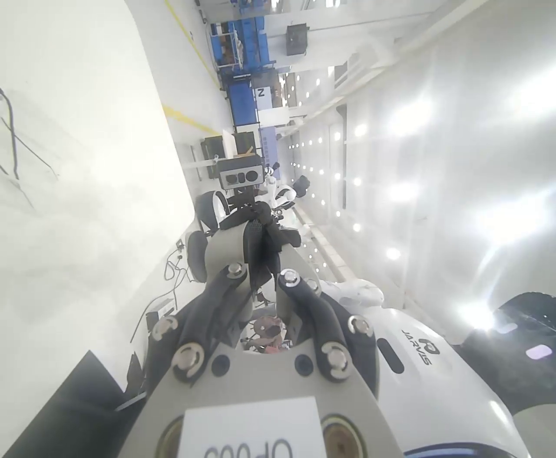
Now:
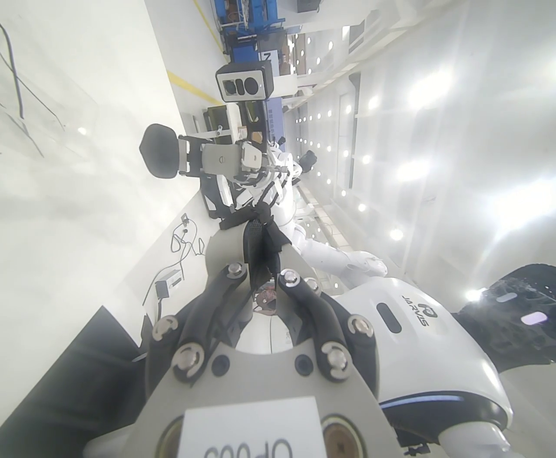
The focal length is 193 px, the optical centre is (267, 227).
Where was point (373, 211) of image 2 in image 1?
[368, 231]
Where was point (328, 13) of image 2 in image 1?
[314, 56]
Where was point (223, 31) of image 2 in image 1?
[220, 71]
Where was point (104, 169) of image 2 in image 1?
[96, 212]
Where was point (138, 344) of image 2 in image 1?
[123, 389]
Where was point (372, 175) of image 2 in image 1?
[364, 195]
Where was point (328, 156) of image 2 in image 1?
[321, 179]
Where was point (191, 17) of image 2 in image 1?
[190, 61]
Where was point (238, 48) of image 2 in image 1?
[234, 85]
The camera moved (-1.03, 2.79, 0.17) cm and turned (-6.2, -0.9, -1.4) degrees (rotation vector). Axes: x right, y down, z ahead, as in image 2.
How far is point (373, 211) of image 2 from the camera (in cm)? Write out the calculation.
Match in image 1: (368, 231)
Lens distortion: small
Corrected for the turn = (368, 231) rotated by (6.2, 0.9, 1.4) degrees = (372, 213)
Shift in y = 213 - 211 = 2 px, too small to triangulate
Depth by eye: about 544.8 cm
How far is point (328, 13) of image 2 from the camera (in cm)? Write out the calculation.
Match in image 1: (314, 56)
Lens distortion: small
Corrected for the turn = (314, 56) rotated by (6.2, 0.9, 1.4) degrees = (328, 15)
Shift in y = 15 - 13 = 2 px, too small to triangulate
Depth by eye: about 479.0 cm
